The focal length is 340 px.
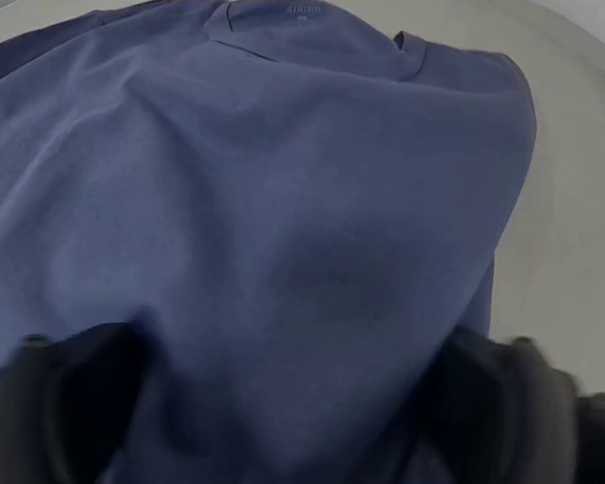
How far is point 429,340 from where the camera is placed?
102 millimetres

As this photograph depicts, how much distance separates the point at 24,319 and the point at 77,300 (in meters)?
0.024

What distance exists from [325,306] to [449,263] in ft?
0.149

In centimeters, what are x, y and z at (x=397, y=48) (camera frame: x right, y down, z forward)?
(7.0, -13.1, 20.7)

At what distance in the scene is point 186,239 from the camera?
11.9cm

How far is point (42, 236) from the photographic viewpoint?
113mm

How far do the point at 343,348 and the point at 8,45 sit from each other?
294mm

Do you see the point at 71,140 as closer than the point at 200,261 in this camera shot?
No

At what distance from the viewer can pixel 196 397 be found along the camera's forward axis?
3.72 inches

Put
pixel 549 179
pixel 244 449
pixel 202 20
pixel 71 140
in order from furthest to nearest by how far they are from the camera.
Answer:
1. pixel 202 20
2. pixel 549 179
3. pixel 71 140
4. pixel 244 449

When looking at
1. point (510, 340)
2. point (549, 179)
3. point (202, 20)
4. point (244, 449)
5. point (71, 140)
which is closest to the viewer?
point (244, 449)

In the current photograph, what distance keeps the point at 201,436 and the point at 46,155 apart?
143 millimetres

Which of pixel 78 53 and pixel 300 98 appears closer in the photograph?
pixel 300 98

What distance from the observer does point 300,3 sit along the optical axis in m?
0.200

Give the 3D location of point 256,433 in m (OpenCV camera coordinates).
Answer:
(-0.012, 0.056, 0.091)

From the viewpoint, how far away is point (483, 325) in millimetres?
115

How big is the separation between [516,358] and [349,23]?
21.3 centimetres

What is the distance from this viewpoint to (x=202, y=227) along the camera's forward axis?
12.2cm

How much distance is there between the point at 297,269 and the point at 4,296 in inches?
4.50

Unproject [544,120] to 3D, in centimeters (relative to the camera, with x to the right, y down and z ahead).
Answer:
(18.5, -8.0, 20.7)

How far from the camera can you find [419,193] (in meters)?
0.126

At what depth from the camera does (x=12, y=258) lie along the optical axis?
4.21 inches

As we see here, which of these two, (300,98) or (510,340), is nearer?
(510,340)
